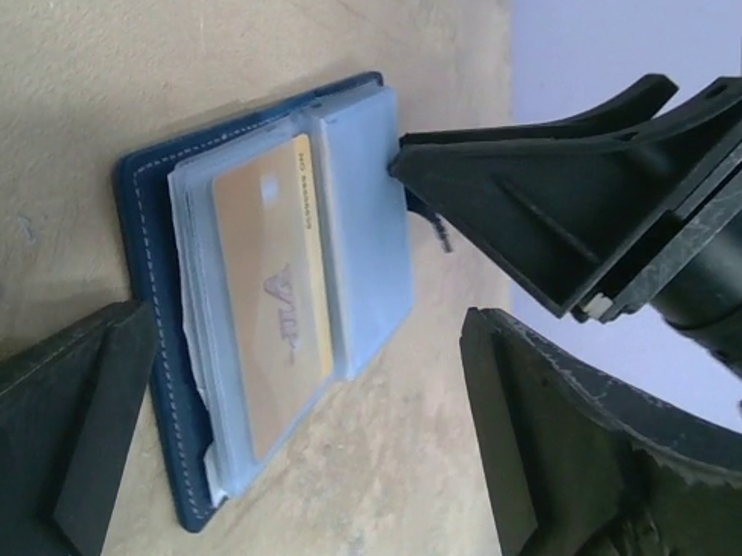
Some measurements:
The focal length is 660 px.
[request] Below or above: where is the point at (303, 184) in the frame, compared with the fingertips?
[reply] Above.
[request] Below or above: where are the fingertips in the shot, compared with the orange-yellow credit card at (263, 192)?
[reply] Below.
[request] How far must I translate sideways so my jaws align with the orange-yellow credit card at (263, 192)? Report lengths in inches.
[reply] Left 0.5 in.
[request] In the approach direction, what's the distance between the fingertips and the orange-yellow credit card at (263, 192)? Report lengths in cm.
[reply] 4.7 cm.
